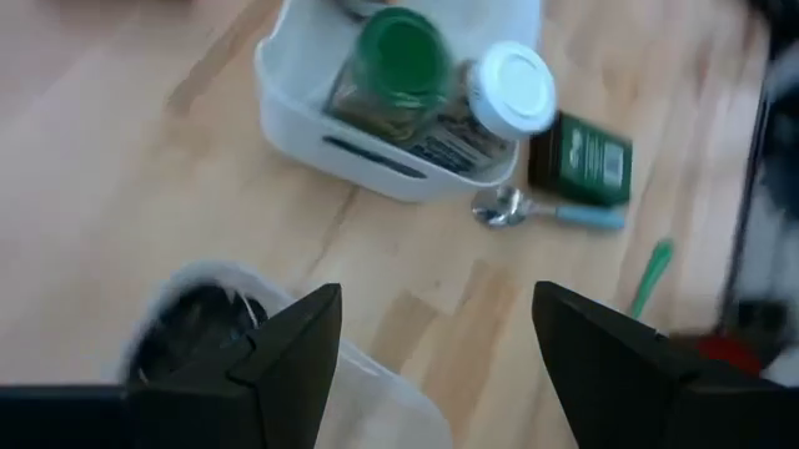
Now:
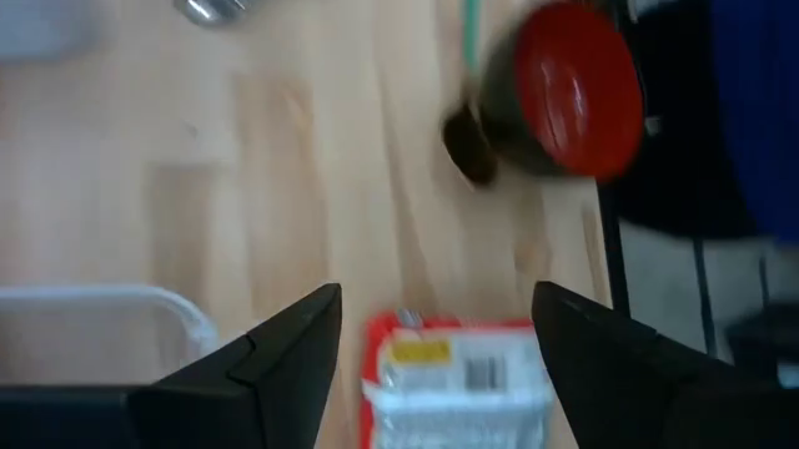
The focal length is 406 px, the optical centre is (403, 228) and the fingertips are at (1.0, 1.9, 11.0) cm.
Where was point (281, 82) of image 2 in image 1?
[504, 279]
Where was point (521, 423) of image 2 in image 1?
out of view
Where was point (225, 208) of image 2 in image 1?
[426, 343]
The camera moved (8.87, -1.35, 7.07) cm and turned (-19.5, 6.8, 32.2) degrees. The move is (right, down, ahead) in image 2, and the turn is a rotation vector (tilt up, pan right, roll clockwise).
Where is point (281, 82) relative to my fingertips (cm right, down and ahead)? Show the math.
In image 1: (504, 279)
Lens distortion: small
With the camera's turn undone = (504, 279) rotated by (19.5, -6.8, -32.2) degrees = (432, 97)
Disparity in x = 432 - 281 = 151 px
Pixels from centre = 432 - 403 = 29 px
Depth = (focal length * move right - pixels from centre * move ahead) / disparity = (406 * 8.87 - 29 * 7.07) / 151 = (3601.22 - 205.03) / 151 = 3396.19 / 151 = 22.5 cm
Right of the camera = (x - centre x) * depth / focal length = (281 - 403) * 22.5 / 406 = -6.8 cm
Down from the camera = (y - centre y) * depth / focal length = (82 - 228) * 22.5 / 406 = -8.1 cm
From the fingertips = (right, down, depth) - fingertips = (-6.8, -8.1, 22.5) - (1.0, 1.9, 11.0) = (-7.8, -10.0, 11.5) cm
Between the fingers? no
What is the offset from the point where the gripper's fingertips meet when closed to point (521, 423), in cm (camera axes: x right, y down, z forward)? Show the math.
In image 1: out of view, so can't triangulate
Estimated depth ≈ 23.5 cm
Right of the camera = (x - centre x) * depth / focal length = (521 - 403) * 23.5 / 406 = 6.8 cm
Down from the camera = (y - centre y) * depth / focal length = (423 - 228) * 23.5 / 406 = 11.3 cm
From the fingertips = (right, down, depth) - fingertips = (6.8, 11.3, 23.5) - (1.0, 1.9, 11.0) = (5.8, 9.4, 12.5) cm
Between the fingers? no
